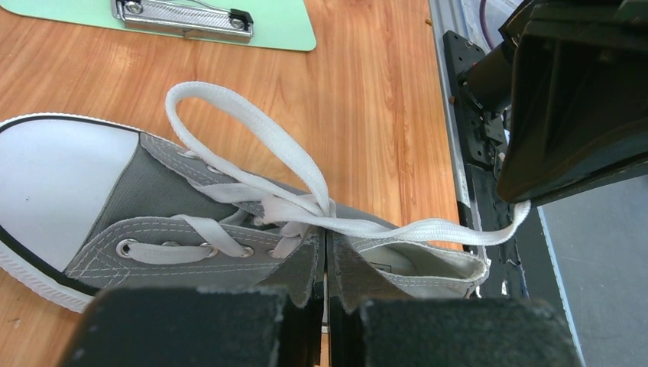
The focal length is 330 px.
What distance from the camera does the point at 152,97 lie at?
0.215m

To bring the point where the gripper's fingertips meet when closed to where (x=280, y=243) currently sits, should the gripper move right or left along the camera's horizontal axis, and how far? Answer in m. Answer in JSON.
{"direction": "left", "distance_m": 0.021}

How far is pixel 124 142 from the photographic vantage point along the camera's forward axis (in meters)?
0.153

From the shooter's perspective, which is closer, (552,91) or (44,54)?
(552,91)

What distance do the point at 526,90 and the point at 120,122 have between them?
0.221m

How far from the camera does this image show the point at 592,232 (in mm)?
412

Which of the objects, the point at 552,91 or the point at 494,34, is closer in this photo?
the point at 552,91

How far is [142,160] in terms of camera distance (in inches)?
5.95

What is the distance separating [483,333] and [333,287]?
48 mm

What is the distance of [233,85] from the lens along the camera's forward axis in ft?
0.817

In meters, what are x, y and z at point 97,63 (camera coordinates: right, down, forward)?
(-0.147, -0.078, 0.207)

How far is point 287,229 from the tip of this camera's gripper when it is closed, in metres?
0.018

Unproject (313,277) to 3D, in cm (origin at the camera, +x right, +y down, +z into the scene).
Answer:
(-0.4, 2.3, 8.5)

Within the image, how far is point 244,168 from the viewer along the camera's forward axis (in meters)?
0.227

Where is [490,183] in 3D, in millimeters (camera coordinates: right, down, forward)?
(172, -4, 353)

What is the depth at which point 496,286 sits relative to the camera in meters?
0.297

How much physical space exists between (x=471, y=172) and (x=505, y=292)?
12.1cm

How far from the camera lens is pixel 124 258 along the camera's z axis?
141 mm

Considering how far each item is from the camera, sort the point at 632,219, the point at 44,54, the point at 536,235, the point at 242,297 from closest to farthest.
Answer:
the point at 242,297
the point at 44,54
the point at 536,235
the point at 632,219

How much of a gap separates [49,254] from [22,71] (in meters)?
0.123

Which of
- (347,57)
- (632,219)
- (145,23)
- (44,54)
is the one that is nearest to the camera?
(44,54)

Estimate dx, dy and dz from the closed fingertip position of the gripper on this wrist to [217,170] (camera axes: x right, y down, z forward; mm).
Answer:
(-53, -25, 9)

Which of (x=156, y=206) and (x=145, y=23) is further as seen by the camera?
(x=145, y=23)

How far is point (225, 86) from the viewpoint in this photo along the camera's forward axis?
0.245 metres

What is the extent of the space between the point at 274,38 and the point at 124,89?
0.131m

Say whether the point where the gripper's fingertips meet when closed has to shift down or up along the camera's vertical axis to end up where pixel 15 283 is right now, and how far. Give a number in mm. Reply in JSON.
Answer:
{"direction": "down", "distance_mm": 27}
